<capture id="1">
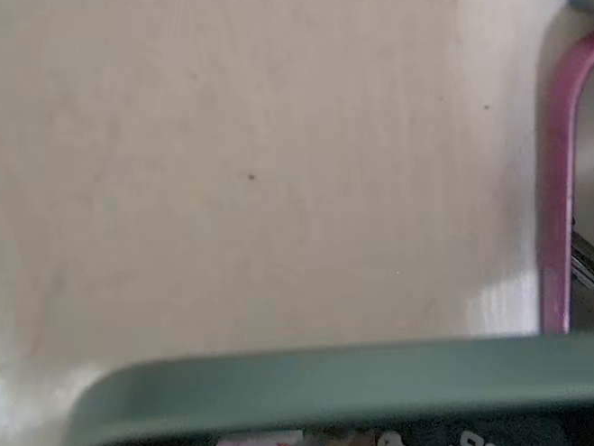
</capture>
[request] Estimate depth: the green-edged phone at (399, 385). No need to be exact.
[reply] 56 mm.
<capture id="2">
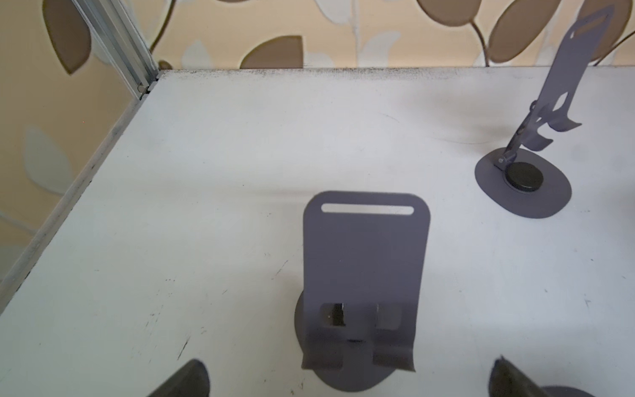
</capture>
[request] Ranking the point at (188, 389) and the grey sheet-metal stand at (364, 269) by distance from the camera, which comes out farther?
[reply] The grey sheet-metal stand at (364, 269).
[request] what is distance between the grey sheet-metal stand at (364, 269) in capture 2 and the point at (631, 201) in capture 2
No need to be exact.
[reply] 287 mm.
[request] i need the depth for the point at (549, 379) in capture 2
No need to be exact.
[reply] 161 mm.
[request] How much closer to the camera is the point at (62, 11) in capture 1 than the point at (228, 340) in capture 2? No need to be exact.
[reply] 117 mm.
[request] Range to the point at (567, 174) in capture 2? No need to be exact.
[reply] 255 mm.
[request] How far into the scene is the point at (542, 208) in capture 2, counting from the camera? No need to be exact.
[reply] 234 mm.
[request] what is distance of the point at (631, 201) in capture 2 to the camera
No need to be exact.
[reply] 229 mm.
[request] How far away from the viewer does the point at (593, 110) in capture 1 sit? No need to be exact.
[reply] 102 mm.
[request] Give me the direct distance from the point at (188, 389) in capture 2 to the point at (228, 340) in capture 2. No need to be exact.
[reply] 126 mm.
